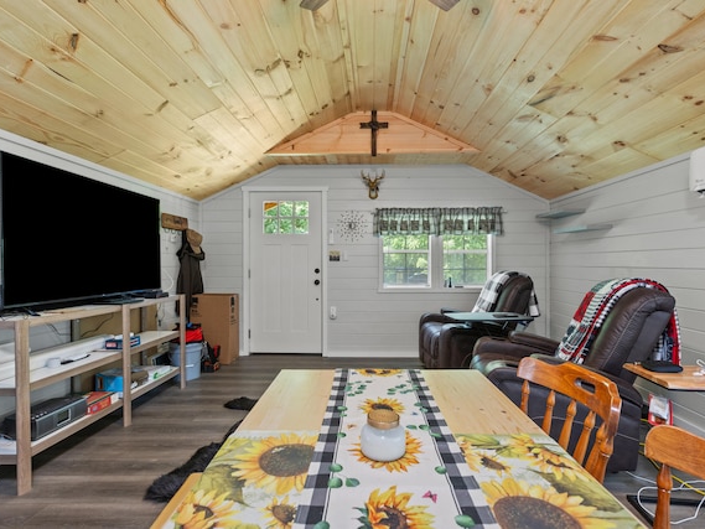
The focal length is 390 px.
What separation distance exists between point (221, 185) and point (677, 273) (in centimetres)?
444

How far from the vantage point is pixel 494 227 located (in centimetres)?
461

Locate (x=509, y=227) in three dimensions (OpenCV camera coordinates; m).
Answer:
(1.92, -0.45, 4.70)

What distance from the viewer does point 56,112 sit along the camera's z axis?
234cm

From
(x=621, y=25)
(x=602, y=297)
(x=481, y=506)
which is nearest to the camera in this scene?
(x=481, y=506)

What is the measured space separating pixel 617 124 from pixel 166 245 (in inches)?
163

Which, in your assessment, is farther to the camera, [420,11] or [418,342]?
[418,342]

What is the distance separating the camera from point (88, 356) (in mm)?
2620

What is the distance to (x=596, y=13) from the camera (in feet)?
6.10

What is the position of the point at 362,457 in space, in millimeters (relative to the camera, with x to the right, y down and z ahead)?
(25, 474, 955)

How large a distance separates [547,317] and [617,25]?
3513 millimetres

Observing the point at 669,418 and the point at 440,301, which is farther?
the point at 440,301

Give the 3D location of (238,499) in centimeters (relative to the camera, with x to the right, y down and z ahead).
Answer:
(-23, 48, 80)

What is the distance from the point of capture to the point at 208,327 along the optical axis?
4.43 meters

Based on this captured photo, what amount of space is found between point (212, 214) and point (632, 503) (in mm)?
4686

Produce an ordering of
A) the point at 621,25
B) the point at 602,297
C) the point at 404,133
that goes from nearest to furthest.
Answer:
the point at 621,25, the point at 602,297, the point at 404,133

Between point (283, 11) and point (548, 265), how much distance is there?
3990 mm

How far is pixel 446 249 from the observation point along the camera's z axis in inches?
189

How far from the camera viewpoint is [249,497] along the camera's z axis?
2.64 feet

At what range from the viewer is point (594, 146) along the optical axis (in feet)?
10.0

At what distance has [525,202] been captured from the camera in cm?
469

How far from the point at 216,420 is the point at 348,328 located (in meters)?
2.18

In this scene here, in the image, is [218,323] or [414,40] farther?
[218,323]
